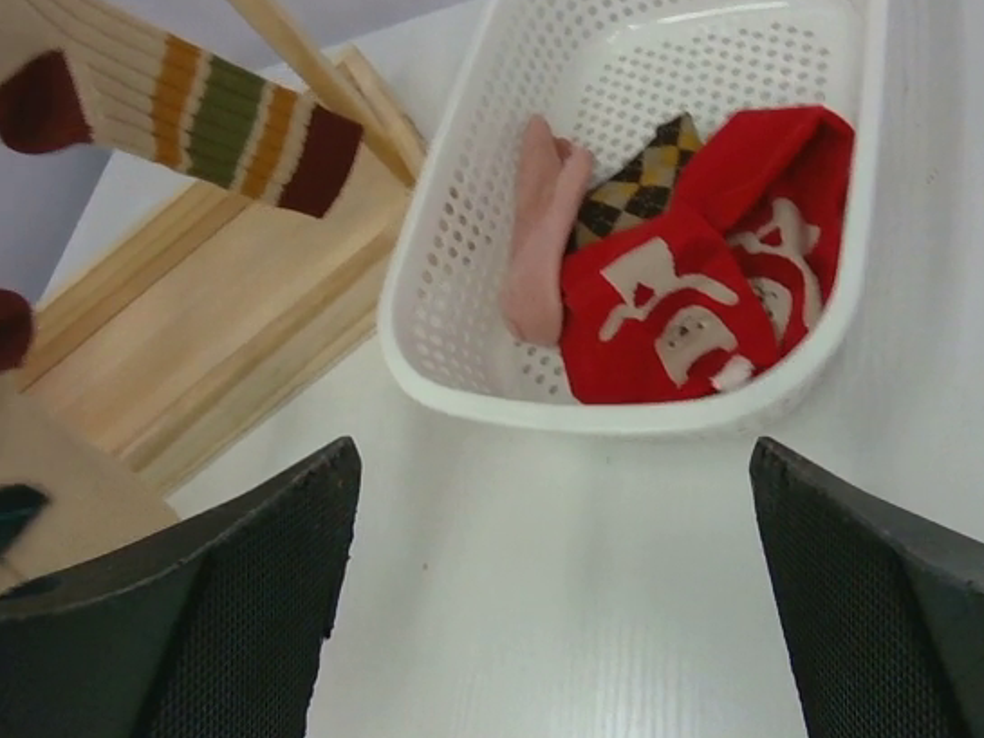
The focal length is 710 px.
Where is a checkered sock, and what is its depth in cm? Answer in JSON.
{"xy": [636, 175], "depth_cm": 42.5}
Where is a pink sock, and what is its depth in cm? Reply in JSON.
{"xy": [537, 230], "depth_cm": 41.2}
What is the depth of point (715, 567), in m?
0.33
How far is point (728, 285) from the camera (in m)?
0.34
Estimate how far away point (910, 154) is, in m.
0.38
